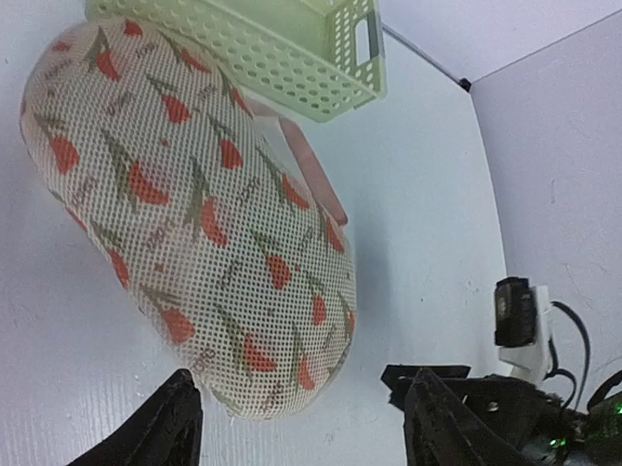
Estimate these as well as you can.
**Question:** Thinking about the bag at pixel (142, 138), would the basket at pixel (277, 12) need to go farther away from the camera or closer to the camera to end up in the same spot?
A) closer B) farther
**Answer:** A

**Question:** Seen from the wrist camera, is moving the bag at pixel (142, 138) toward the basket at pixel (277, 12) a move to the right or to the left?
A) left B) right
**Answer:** B

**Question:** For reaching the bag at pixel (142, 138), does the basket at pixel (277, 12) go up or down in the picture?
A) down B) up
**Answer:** A

